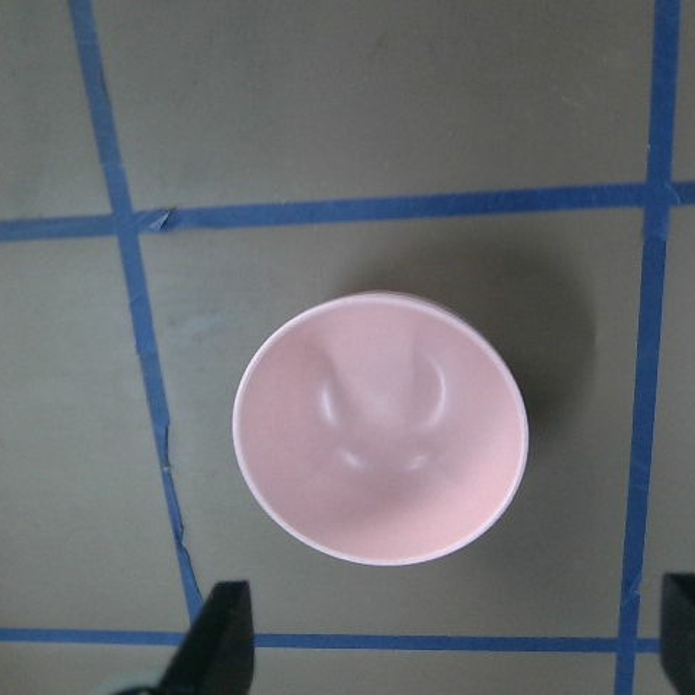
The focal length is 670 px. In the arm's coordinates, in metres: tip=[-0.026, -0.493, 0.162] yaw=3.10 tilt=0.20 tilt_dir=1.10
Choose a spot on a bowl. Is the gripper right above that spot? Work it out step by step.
Bowl: at (378, 426)
Spot straight below the gripper: (458, 386)
Error right in the picture: about -0.039 m
Error up in the picture: about -0.026 m
Picture right, in the arm's axes = (cos(yaw), sin(yaw)) = (cos(3.10), sin(3.10)) = (-0.999, 0.042)
Picture up, in the arm's axes = (-sin(yaw), cos(yaw)) = (-0.042, -0.999)
Move = error right * picture right + error up * picture up = -0.039 * (-0.999, 0.042) + (-0.026) * (-0.042, -0.999) = (0.040, 0.024) m
Target = tip + move = (-0.026, -0.493) + (0.040, 0.024) = (0.014, -0.469) m
Distance to move = sqrt(0.040^2 + 0.024^2) = 0.047 m
Lined up (within 0.02 m)? 0.047 >= 0.02, so no
